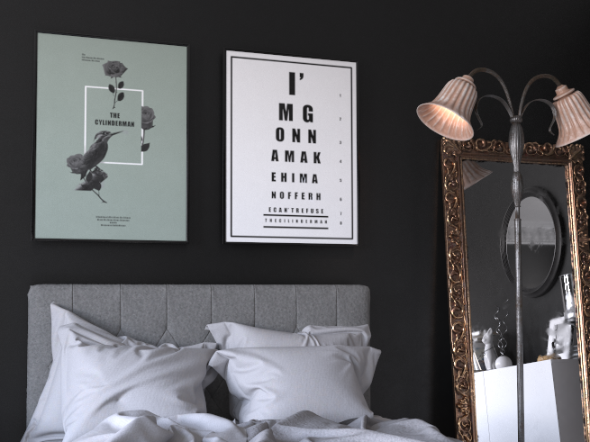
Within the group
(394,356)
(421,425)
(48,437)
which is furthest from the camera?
(394,356)

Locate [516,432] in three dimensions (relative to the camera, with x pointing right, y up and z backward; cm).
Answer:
(129, -123, -456)

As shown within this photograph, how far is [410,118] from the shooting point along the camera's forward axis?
476 centimetres

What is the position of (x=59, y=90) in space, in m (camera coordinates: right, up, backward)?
(-1.20, 0.66, -4.17)

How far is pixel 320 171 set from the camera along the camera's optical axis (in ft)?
14.8

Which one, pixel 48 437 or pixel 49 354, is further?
pixel 49 354

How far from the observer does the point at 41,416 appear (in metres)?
3.69

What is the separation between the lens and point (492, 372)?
459cm

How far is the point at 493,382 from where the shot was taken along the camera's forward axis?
15.0 feet

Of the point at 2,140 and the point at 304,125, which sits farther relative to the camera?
the point at 304,125

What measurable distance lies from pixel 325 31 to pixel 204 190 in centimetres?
118

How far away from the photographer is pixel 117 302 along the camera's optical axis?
4.03 meters

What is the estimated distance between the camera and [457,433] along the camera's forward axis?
4.46m

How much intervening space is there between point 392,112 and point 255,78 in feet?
2.78

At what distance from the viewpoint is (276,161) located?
4452 millimetres

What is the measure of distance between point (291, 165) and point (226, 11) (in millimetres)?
923

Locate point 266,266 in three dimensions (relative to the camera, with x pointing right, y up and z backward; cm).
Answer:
(-16, -25, -443)

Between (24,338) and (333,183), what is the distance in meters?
1.84

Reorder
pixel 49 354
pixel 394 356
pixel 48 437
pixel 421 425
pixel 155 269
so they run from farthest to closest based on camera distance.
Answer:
pixel 394 356, pixel 155 269, pixel 49 354, pixel 48 437, pixel 421 425

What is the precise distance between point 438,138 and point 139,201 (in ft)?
5.95

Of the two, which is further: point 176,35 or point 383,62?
point 383,62

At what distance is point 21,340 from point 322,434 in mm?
1843

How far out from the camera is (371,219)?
463 cm
